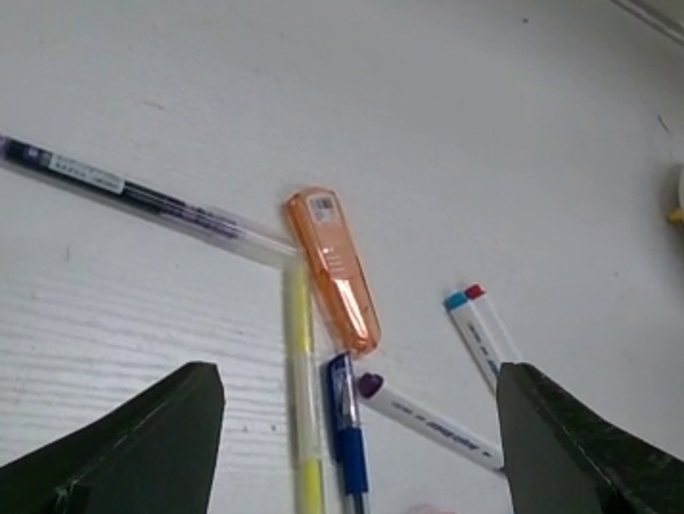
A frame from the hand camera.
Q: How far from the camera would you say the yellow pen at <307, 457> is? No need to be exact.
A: 32 cm
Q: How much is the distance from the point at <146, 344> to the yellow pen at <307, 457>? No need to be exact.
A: 8 cm
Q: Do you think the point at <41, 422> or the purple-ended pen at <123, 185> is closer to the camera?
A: the point at <41, 422>
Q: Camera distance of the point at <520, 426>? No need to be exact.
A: 12 cm
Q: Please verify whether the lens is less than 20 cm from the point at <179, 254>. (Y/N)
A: N
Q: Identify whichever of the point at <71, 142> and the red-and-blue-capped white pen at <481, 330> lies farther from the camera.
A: the red-and-blue-capped white pen at <481, 330>
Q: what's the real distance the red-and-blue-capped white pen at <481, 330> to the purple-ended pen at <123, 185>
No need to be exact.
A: 20 cm
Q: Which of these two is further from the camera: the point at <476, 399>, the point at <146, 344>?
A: the point at <476, 399>
